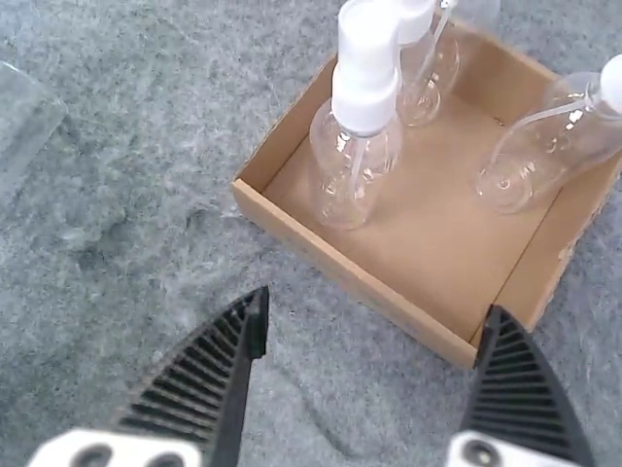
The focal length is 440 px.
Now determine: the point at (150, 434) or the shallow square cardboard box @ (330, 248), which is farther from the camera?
shallow square cardboard box @ (330, 248)
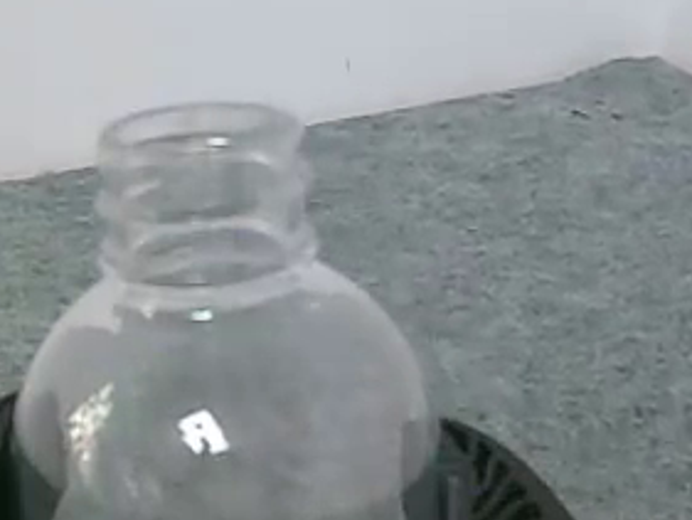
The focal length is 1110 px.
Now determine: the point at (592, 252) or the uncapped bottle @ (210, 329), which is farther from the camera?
point at (592, 252)
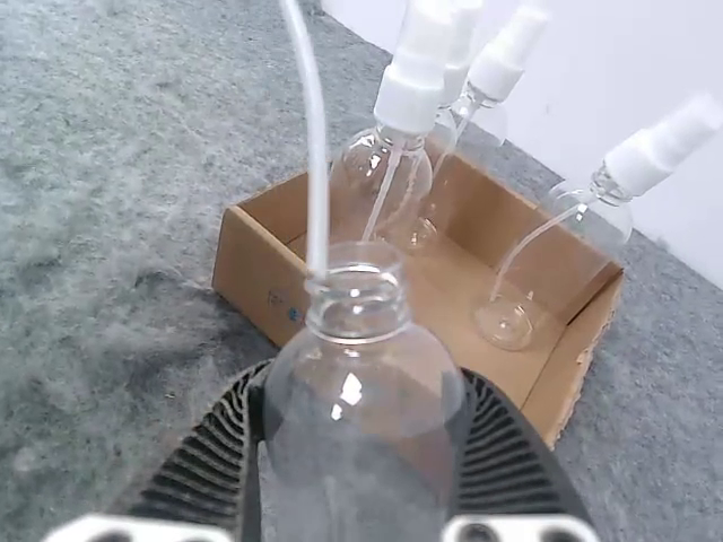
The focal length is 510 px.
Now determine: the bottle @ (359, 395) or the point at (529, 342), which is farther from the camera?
point at (529, 342)
